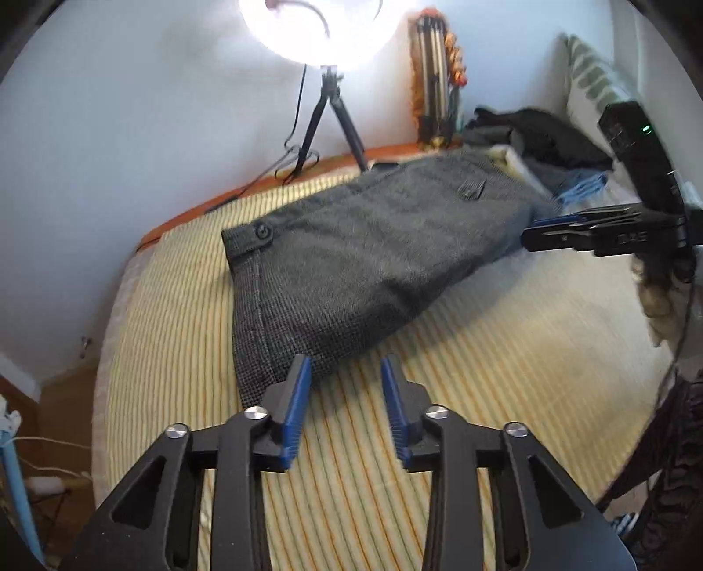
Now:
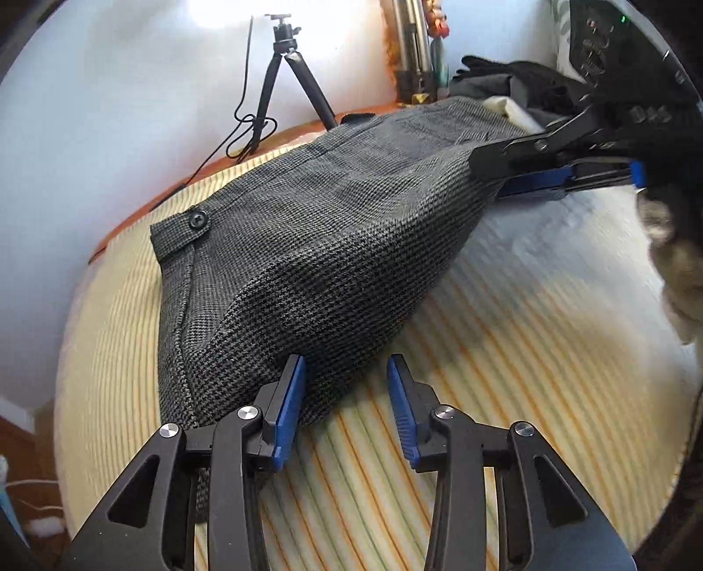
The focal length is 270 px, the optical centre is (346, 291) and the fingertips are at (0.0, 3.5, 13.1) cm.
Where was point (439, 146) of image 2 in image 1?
[445, 193]
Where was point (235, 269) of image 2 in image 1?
[294, 275]
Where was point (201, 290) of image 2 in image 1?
[267, 288]
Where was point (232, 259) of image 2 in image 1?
[291, 267]
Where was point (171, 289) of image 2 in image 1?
[240, 283]
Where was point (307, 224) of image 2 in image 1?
[347, 246]
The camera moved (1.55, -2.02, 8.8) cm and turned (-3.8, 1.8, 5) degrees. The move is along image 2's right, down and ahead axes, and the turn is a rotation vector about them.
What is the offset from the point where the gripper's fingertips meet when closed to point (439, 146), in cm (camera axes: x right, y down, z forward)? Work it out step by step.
In image 1: (445, 193)
Lens distortion: too large to triangulate
Estimated depth ≈ 22.4 cm
Right of the camera ≈ 9.0 cm
Down from the camera ≈ -14.1 cm
Offset = (right, down, depth) - fingertips = (9.0, -14.1, 22.4) - (0.0, 3.5, 13.1) = (9.0, -17.6, 9.3) cm
If I closed now, would that point be between the fingertips? no
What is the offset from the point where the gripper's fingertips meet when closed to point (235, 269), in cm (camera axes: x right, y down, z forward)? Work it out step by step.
In image 1: (294, 275)
Lens distortion: too large to triangulate
Estimated depth ≈ 16.9 cm
Right of the camera ≈ -7.4 cm
Down from the camera ≈ -1.5 cm
Offset = (right, down, depth) - fingertips = (-7.4, -1.5, 16.9) - (0.0, 3.5, 13.1) = (-7.4, -5.0, 3.8) cm
If I closed now, would that point be between the fingertips? no
